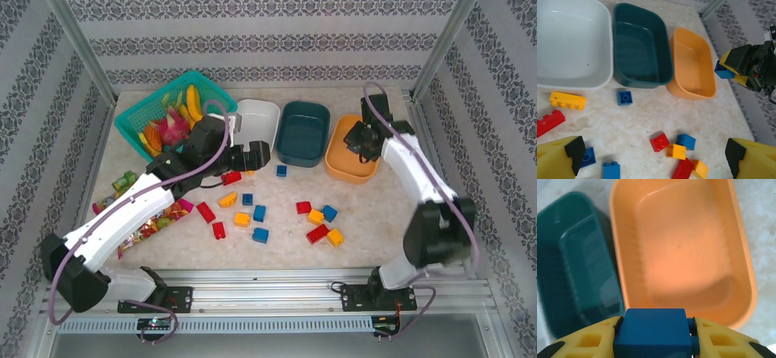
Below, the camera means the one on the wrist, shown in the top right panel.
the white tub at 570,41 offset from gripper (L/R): left 0.21 m
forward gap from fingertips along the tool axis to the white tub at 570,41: 0.31 m
